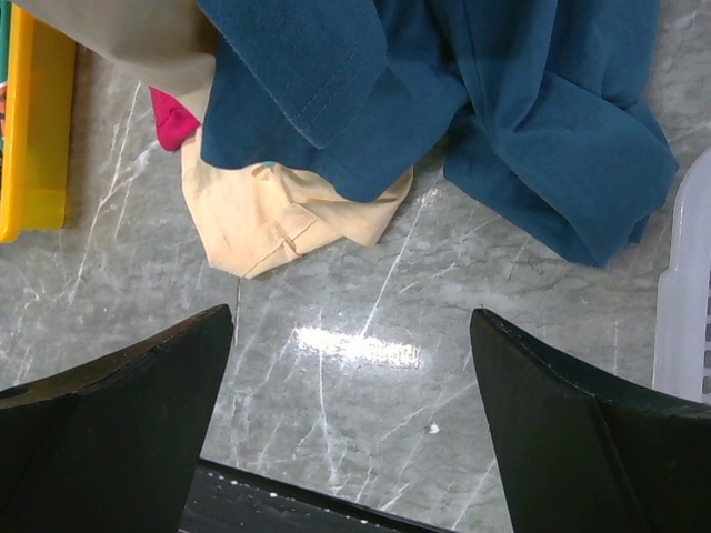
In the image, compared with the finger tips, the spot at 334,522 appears lower.
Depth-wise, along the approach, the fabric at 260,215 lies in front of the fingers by 17 centimeters.
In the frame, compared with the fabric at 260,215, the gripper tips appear lower.
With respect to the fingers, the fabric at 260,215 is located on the left.
